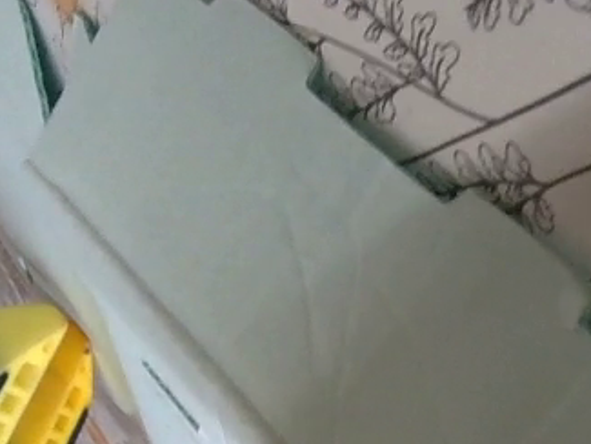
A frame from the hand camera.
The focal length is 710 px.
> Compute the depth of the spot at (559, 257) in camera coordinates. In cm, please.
roughly 7.4 cm
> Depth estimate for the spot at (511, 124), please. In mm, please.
roughly 72 mm
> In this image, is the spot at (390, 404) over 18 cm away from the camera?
no
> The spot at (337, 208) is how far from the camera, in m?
roughly 0.088 m
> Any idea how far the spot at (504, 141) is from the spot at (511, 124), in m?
roughly 0.002 m
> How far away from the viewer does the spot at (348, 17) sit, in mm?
roughly 85 mm
